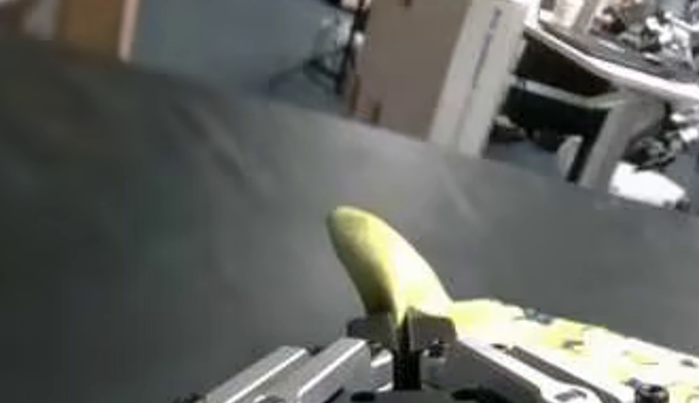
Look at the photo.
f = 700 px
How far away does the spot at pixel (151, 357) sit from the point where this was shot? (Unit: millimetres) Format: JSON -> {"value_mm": 281}
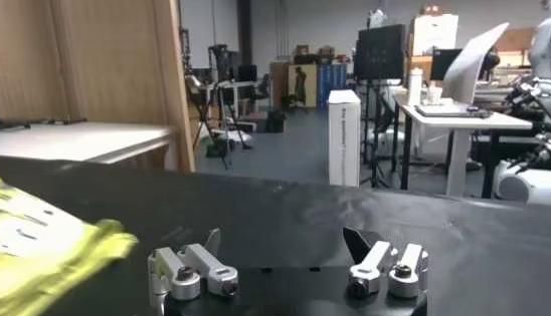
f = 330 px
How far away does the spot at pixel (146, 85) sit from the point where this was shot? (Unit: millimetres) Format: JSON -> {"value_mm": 1669}
